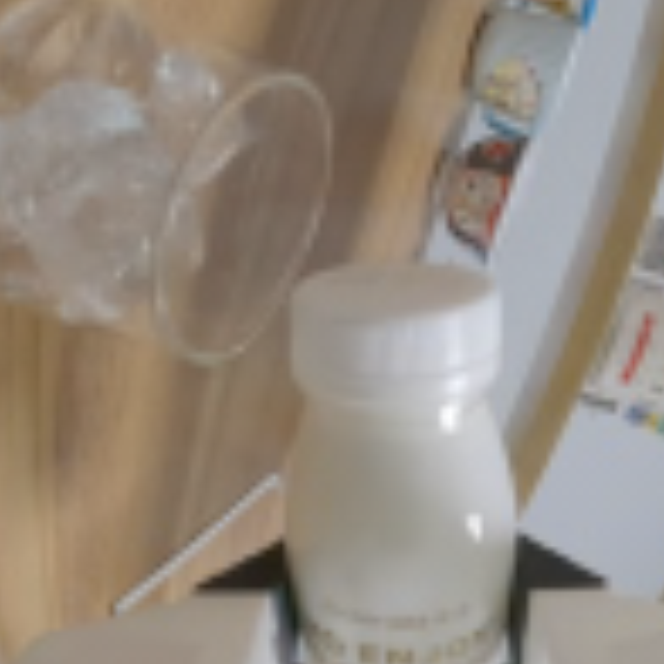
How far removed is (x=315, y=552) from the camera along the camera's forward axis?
3.98 inches

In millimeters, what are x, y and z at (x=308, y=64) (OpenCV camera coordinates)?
(-13, -127, 262)

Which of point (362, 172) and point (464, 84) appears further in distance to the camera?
point (464, 84)

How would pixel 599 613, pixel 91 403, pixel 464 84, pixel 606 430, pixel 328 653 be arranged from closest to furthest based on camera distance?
pixel 599 613 < pixel 328 653 < pixel 91 403 < pixel 464 84 < pixel 606 430

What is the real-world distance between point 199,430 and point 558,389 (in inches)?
8.06

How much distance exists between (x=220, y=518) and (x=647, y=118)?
35.7cm

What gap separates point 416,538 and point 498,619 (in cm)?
3.2

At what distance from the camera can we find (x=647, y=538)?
1.969 m

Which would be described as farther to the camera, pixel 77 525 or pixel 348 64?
pixel 348 64

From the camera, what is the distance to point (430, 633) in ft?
0.323

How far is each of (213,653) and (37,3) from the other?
133 mm

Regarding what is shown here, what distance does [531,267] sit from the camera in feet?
6.314

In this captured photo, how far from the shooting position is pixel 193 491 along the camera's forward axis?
338mm

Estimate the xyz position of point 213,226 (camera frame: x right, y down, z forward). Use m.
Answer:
(-0.031, -0.026, 0.148)

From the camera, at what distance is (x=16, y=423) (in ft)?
0.593

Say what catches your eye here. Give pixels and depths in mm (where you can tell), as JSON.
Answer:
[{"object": "clear glass", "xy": [105, 172]}, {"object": "white milk bottle", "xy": [396, 511], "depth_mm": 93}]

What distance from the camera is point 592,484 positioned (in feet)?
6.580

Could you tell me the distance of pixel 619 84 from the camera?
1672 millimetres
